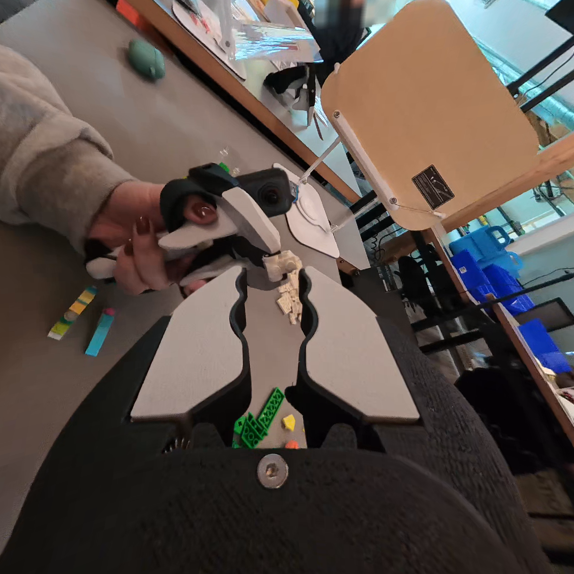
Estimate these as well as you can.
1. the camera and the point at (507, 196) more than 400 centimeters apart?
no
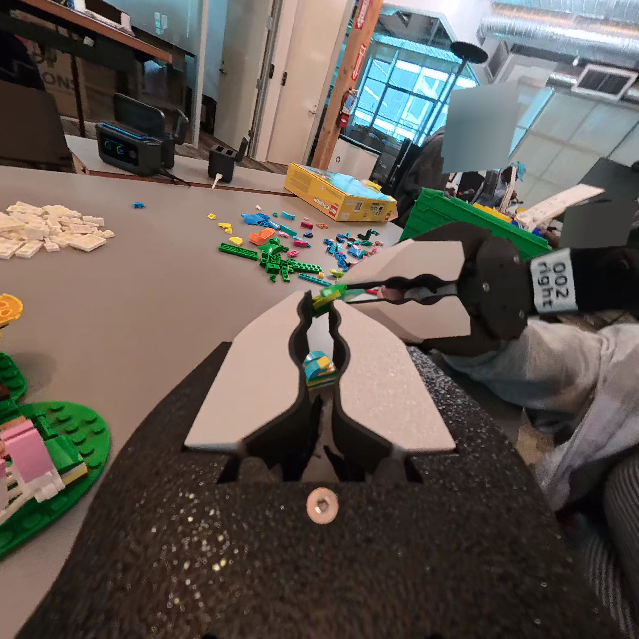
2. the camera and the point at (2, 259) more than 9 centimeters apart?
yes
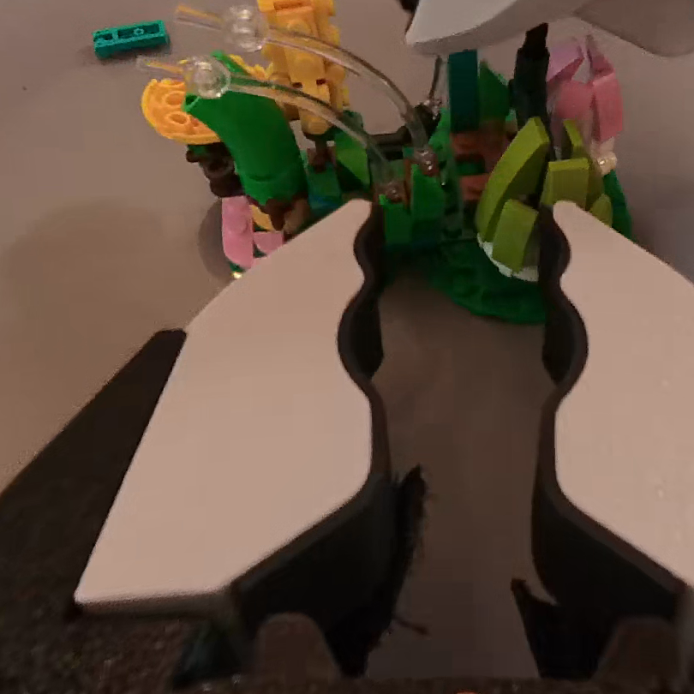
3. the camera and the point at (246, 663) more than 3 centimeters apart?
yes
